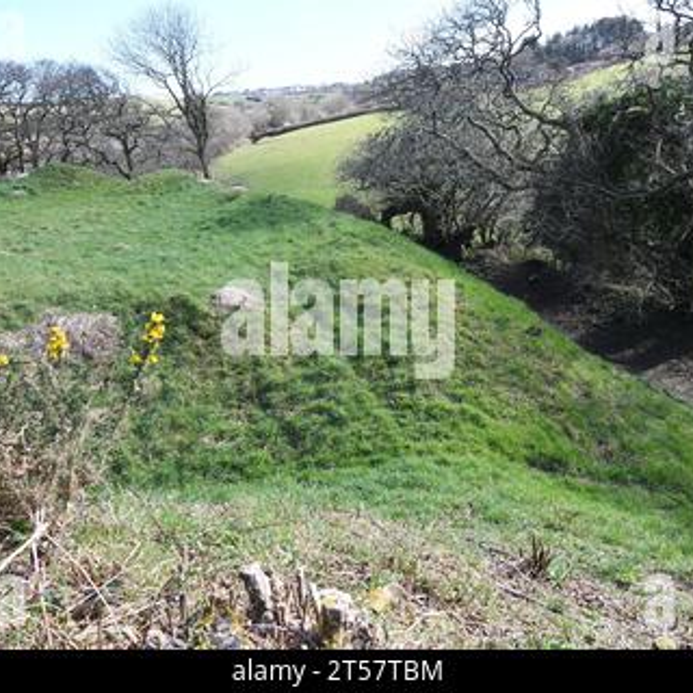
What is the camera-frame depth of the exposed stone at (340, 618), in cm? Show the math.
Edges: (335, 588), (335, 647)
Actual size parallel to the image plane ≈ 21.9 cm
Apparent size = 647 - 588 = 59 px
Focal length ≈ 840 px
Depth = focal length * actual size / apparent size = 840 * 21.9 / 59 = 311.8 cm
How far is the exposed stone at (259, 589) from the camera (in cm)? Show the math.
Edges: (250, 563), (267, 623)
Actual size parallel to the image plane ≈ 24.2 cm
Apparent size = sqrt((267 - 250)^2 + (623 - 563)^2) = 62 px
Depth = focal length * actual size / apparent size = 840 * 24.2 / 62 = 327.9 cm
